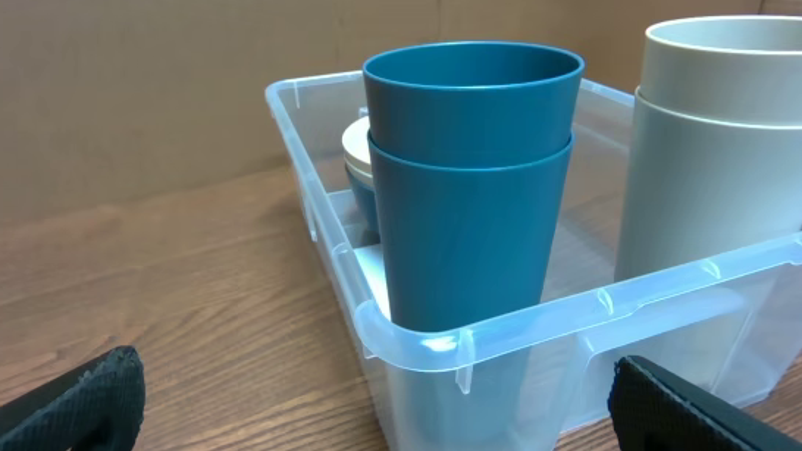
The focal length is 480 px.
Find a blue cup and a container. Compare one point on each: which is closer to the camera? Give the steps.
Blue cup: at (469, 99), depth ≈ 16.2 cm
Container: at (758, 291), depth ≈ 21.4 cm
Compare the depths: 16.2 < 21.4
Closer: blue cup
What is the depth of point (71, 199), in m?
0.54
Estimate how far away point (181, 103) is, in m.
0.55
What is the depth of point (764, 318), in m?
0.23
